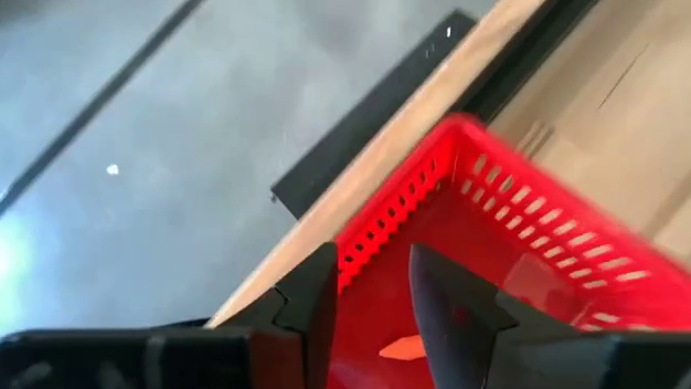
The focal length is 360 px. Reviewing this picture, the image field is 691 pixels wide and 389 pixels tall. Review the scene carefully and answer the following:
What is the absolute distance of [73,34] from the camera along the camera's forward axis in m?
1.329

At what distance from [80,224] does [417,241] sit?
1285mm

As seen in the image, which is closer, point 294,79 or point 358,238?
point 358,238

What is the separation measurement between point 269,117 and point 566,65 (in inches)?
37.05

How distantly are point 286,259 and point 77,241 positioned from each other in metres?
1.229

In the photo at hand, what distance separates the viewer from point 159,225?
1055 mm

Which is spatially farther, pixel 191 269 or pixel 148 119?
pixel 148 119

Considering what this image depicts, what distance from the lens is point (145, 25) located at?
1267 millimetres

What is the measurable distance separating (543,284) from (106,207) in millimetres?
1267

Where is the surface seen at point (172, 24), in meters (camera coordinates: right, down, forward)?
(-0.596, -0.584, 1.231)

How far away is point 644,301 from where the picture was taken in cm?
14.0

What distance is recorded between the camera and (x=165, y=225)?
105.1 centimetres

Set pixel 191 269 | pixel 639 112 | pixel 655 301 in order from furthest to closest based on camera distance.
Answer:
pixel 191 269, pixel 639 112, pixel 655 301

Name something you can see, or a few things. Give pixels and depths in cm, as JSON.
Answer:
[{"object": "small orange eraser", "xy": [402, 348], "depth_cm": 17.8}, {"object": "red bin", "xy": [510, 218], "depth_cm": 16.8}]

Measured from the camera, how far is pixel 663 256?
0.120 meters

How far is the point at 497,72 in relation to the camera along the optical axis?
0.667 feet

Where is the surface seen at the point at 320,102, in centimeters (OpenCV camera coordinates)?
(-7.2, -26.5, 103.4)

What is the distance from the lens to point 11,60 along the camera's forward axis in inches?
53.86
